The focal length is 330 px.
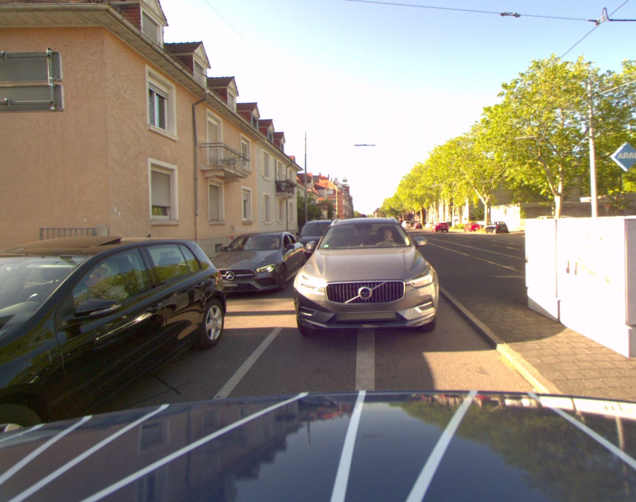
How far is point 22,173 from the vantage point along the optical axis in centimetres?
1034

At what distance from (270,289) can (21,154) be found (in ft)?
27.8

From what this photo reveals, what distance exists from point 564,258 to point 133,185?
1171 cm

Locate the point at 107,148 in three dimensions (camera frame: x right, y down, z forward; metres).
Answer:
(-5.86, -2.93, 10.08)

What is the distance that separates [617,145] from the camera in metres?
24.6

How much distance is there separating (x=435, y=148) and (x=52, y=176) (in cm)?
5960

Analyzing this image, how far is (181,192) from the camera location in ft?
45.2

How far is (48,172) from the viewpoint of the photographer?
10.2 m

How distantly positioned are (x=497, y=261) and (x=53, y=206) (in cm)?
1412

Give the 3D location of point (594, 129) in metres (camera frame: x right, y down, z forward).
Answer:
(25.38, -11.08, 26.16)

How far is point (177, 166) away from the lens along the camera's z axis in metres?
13.5

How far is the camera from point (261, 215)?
23.5 m

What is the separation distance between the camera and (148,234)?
39.0 ft

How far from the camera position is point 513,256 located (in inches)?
498

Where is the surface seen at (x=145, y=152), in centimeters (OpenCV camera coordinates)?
(-561, -332, 1164)

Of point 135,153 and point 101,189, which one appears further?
point 135,153

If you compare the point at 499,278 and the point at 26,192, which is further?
the point at 26,192

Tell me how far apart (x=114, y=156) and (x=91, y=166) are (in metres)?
0.65

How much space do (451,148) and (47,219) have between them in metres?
46.2

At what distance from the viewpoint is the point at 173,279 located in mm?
4611

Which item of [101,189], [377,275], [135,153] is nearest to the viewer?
[377,275]

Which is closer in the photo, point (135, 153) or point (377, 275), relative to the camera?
point (377, 275)

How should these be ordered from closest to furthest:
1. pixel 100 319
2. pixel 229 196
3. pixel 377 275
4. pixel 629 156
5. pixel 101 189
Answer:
pixel 100 319 → pixel 377 275 → pixel 101 189 → pixel 229 196 → pixel 629 156
